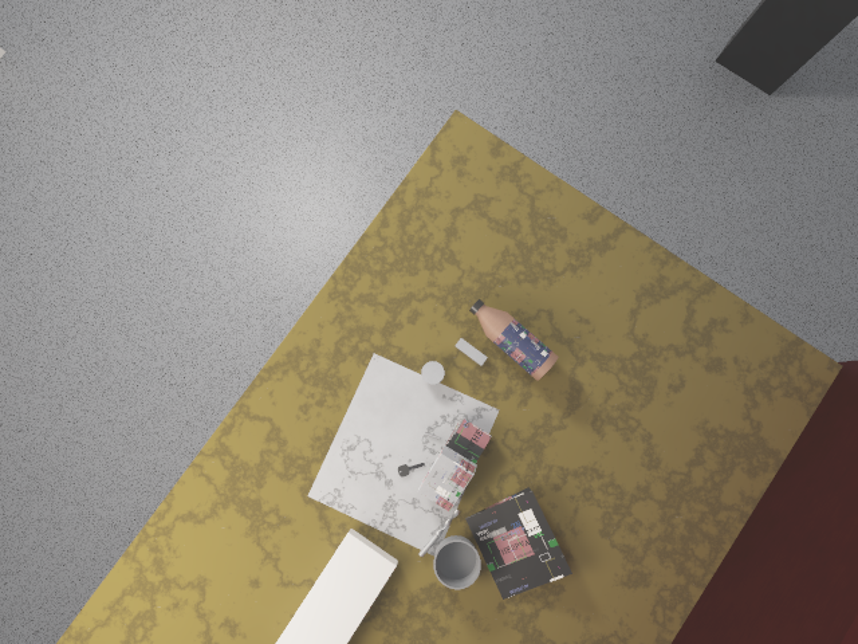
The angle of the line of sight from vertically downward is 8 degrees.
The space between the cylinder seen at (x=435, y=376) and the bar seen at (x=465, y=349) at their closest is 4 cm.
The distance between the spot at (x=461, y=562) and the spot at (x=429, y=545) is 7 cm.
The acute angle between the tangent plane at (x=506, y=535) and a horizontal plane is 17 degrees.
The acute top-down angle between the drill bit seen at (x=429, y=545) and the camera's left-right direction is 49 degrees.
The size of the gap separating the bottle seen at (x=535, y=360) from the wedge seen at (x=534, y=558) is 20 cm.
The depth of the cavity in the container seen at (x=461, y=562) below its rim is 4 cm.
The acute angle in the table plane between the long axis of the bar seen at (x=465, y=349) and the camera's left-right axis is 37 degrees.
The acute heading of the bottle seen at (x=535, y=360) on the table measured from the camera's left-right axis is 42 degrees.
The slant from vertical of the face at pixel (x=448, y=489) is 68 degrees.
